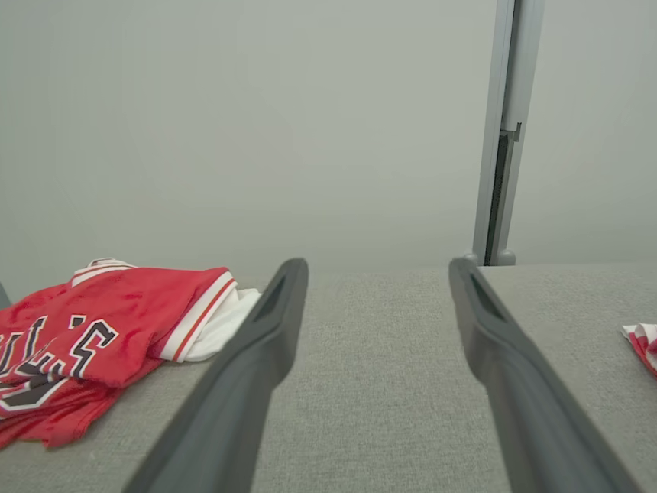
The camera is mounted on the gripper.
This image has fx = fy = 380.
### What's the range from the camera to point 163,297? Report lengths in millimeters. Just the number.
355

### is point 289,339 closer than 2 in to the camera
no

